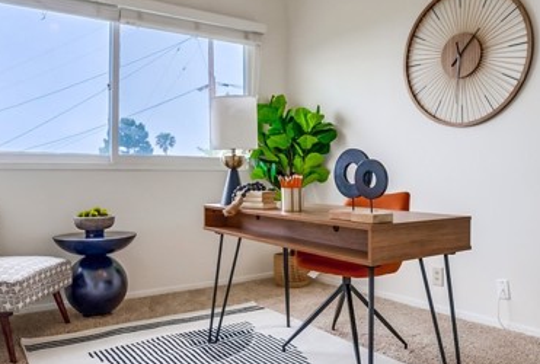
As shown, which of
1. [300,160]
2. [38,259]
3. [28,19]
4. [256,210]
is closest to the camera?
[256,210]

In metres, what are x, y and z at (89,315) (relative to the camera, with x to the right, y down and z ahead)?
(-1.15, 0.85, 2.93)

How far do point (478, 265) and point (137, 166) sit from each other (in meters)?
2.46

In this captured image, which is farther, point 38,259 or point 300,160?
point 300,160

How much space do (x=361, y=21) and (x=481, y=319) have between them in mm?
2301

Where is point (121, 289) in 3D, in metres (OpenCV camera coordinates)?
(-0.96, 0.69, 2.97)

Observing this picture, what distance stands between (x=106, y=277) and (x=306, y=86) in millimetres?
2317

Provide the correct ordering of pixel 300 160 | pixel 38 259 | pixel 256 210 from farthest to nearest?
pixel 300 160
pixel 38 259
pixel 256 210

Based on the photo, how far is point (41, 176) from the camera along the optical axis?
312 cm

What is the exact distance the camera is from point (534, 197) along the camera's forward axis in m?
2.57

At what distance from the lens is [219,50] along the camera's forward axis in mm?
3938

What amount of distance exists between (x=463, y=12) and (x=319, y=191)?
5.83 ft

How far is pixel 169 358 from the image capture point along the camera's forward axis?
228 cm

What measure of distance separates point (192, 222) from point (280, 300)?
0.96 metres

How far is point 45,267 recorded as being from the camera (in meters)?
2.50

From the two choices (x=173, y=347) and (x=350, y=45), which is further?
(x=350, y=45)

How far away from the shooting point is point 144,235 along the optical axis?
11.5 feet

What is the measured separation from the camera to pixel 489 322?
2.78 m

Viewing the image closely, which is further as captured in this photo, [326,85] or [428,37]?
[326,85]

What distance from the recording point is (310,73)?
4044 millimetres

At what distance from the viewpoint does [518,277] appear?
2.66m

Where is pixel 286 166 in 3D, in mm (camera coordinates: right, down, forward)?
(132, -126, 3810)

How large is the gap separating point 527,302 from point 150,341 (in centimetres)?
213
